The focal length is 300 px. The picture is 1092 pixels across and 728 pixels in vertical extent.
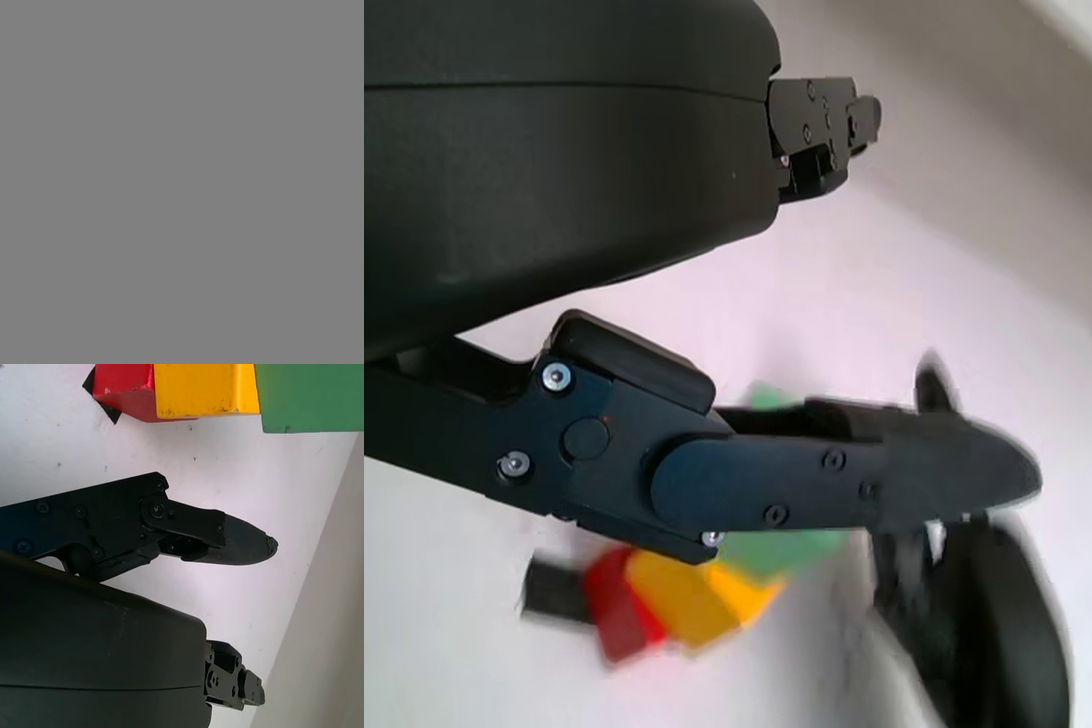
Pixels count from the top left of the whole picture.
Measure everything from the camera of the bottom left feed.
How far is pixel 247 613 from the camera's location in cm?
44.3

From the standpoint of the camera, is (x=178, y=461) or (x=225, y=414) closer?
(x=225, y=414)

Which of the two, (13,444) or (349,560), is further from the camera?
(349,560)

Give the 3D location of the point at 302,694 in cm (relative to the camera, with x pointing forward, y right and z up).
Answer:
(67.9, 27.6, -34.1)

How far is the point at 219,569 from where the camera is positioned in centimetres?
34.1

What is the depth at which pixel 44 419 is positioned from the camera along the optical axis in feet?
0.50

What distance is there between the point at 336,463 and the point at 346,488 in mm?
145

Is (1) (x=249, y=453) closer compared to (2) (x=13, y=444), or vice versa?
(2) (x=13, y=444)

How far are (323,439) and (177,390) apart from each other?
1.690 feet

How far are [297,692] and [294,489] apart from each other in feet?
1.57

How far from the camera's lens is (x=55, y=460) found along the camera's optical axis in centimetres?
16.1

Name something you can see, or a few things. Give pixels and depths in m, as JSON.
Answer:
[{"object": "red block", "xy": [126, 390], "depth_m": 0.149}]

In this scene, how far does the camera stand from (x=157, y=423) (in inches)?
8.43

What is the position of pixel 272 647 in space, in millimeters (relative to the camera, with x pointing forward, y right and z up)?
(594, 181, -203)

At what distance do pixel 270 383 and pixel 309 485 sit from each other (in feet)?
1.55

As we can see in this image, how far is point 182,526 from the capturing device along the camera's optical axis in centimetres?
9.6

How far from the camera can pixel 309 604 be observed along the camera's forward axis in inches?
28.05

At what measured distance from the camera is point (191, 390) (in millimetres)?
130
